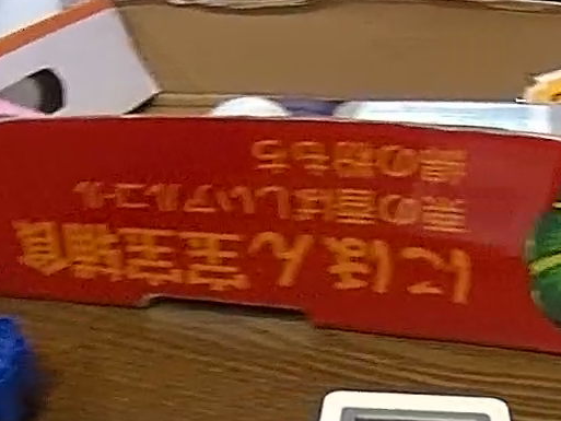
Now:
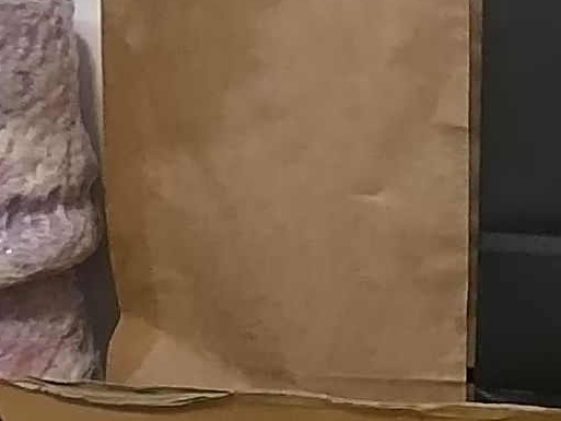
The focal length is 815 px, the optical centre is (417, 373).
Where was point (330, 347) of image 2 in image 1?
out of view
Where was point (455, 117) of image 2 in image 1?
out of view
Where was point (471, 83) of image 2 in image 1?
out of view
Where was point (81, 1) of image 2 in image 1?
out of view
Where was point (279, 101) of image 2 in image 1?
out of view
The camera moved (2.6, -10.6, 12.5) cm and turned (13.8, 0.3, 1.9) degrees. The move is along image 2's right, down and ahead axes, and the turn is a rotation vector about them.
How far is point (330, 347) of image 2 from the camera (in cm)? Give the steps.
Same point in image 1: out of view, so can't triangulate
Depth: about 36.3 cm
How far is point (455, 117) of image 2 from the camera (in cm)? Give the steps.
Same point in image 1: out of view, so can't triangulate
Depth: about 33.6 cm
